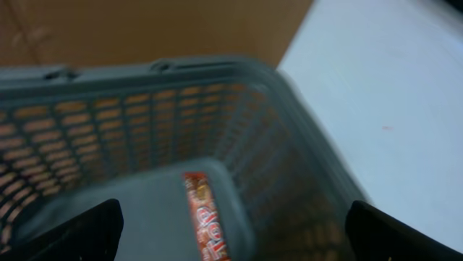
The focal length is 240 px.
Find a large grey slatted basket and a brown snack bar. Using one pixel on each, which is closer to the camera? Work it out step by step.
Large grey slatted basket: pixel (134, 124), depth ≈ 34.2 cm
Brown snack bar: pixel (203, 210), depth ≈ 45.2 cm
Compare the depths: 34.2 < 45.2
Answer: large grey slatted basket
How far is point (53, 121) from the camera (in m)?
0.274
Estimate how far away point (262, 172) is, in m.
0.401
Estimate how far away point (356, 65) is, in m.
0.540
